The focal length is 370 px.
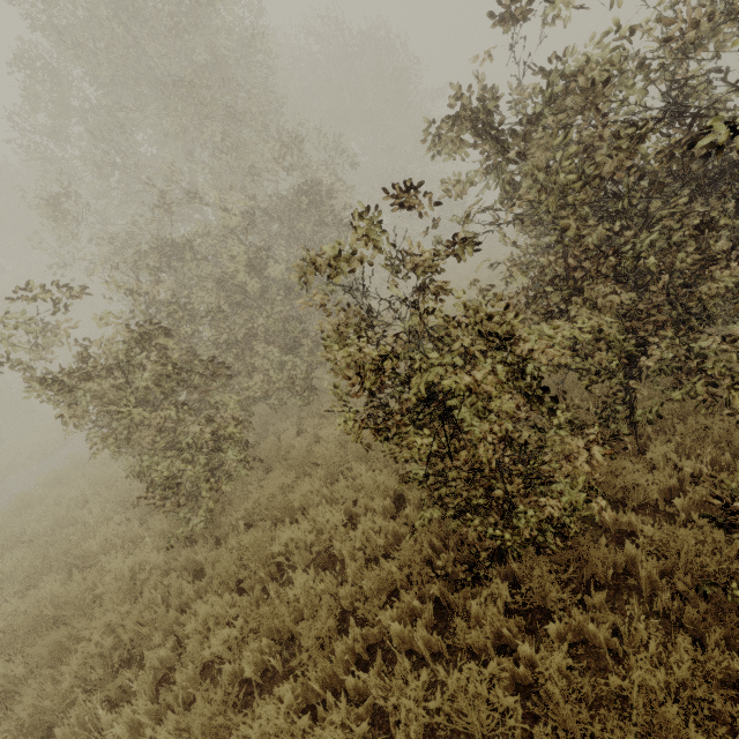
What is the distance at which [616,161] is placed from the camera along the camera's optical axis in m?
3.22

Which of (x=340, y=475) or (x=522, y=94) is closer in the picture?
(x=522, y=94)

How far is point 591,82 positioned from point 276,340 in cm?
719

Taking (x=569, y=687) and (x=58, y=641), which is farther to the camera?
(x=58, y=641)

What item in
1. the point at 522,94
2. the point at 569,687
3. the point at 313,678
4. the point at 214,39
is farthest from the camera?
the point at 214,39

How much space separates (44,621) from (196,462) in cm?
348

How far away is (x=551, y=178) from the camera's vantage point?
375 centimetres

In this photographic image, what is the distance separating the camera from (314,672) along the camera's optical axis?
11.6ft

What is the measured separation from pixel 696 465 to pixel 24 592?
9.44 m

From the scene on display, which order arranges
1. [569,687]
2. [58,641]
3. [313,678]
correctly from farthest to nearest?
[58,641] → [313,678] → [569,687]

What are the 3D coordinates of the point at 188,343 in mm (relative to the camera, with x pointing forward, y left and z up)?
(7570, 3702, 532)

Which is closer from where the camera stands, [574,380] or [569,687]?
[569,687]

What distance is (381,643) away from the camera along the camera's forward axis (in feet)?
13.0

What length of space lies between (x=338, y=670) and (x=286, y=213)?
9.89m

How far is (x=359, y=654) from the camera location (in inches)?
155

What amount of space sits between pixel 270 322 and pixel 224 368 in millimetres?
2613

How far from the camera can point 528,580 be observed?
3572 mm

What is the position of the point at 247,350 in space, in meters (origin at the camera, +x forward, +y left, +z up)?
(8.47, 2.79, 0.44)

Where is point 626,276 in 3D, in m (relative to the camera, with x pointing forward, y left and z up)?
(4.12, -2.86, 1.04)

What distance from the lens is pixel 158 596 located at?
16.8 ft

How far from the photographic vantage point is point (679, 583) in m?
3.08

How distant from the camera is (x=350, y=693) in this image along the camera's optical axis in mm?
3479

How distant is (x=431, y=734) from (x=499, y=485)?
7.71 feet
